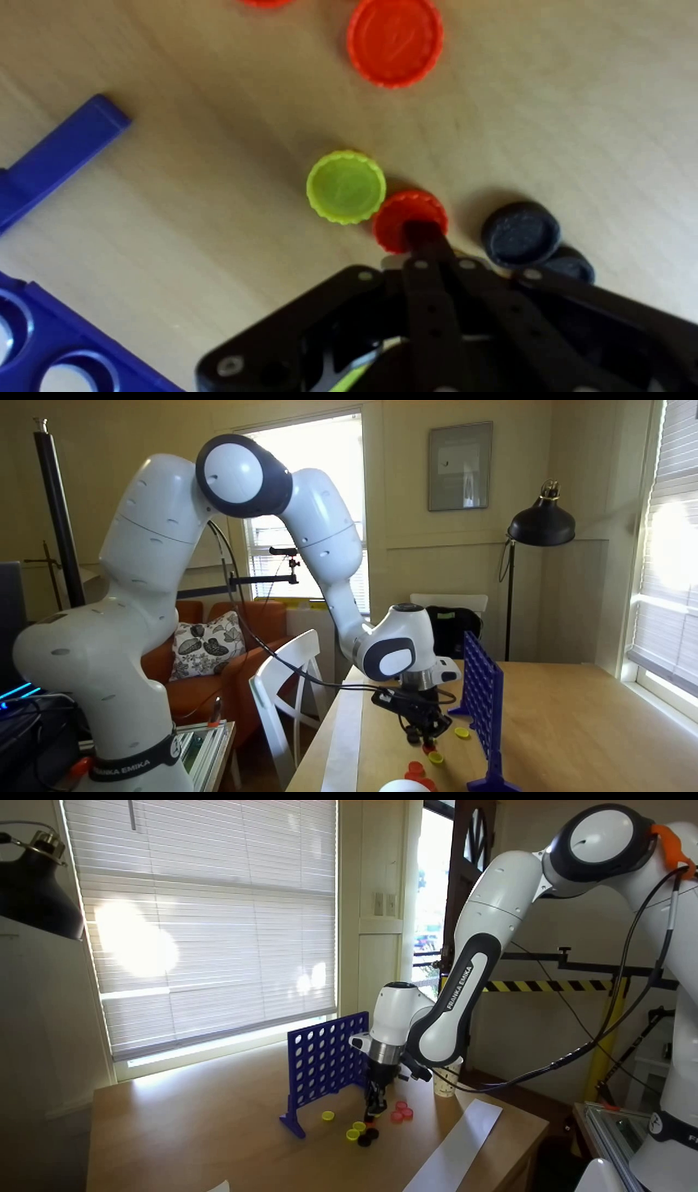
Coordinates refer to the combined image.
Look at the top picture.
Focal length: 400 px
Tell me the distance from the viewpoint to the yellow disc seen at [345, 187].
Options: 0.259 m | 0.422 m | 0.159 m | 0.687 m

0.159 m

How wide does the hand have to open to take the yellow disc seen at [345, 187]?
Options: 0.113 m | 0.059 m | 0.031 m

0.031 m

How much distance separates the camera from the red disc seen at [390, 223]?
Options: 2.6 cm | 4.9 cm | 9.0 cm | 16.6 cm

16.6 cm

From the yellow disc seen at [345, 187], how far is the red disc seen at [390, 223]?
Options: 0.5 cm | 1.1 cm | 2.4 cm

2.4 cm

